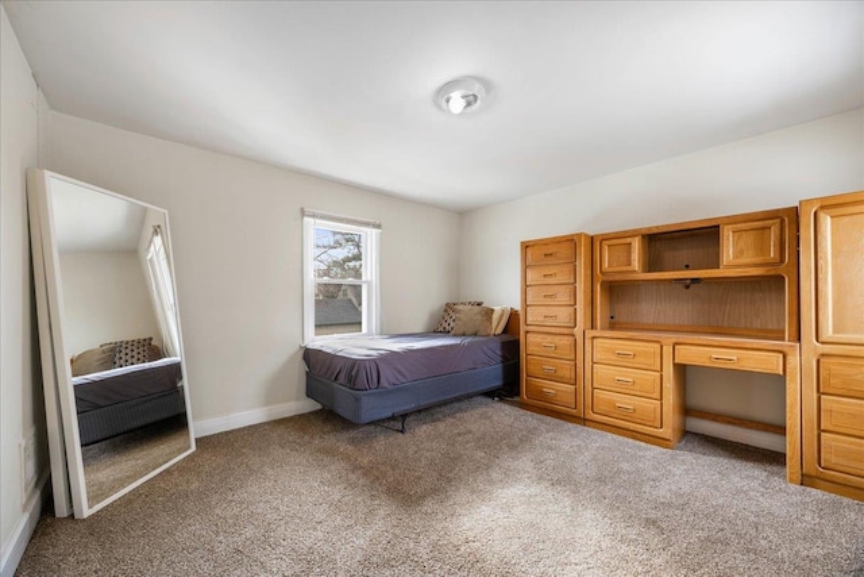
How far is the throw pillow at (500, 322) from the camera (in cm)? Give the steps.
Edge pixels: (502, 306), (499, 334)
True span ≈ 32.3 cm
Apparent span = √((502 - 499)² + (334 - 306)²) = 28 px
Focal length ≈ 350 px
Depth = focal length · true span / apparent span = 350 · 32.3 / 28 = 403.7 cm
